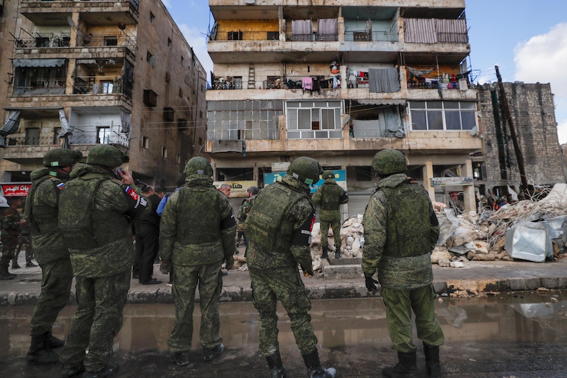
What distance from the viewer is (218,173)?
57.7 ft

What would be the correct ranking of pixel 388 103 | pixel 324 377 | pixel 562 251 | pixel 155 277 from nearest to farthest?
pixel 324 377 → pixel 155 277 → pixel 562 251 → pixel 388 103

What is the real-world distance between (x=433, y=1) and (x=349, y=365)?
71.6ft

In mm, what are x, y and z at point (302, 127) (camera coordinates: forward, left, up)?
(15773, -1139, 3591)

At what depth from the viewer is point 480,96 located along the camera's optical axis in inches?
1098

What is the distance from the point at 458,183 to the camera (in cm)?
1581

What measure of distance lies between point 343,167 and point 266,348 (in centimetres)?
1473

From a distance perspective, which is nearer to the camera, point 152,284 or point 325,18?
point 152,284

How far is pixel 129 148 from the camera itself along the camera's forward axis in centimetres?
1761

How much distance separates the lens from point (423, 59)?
57.5 feet

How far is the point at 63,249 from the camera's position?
2.76 m

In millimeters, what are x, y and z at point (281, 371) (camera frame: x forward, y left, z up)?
(2250, 14, -1531)

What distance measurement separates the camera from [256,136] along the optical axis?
51.6ft

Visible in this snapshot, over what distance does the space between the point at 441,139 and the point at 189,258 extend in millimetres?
16773

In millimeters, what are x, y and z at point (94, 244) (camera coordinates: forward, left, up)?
(2391, 1682, -497)

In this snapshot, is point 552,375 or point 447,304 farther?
point 447,304

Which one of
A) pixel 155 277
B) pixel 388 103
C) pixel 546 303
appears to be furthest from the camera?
pixel 388 103

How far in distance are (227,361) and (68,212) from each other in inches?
79.9

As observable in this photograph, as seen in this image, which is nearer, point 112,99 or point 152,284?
point 152,284

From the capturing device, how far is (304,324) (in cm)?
225

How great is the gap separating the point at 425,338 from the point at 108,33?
2421 cm

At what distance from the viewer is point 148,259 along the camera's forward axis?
498 cm

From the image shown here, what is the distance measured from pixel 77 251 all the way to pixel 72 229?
0.21 m
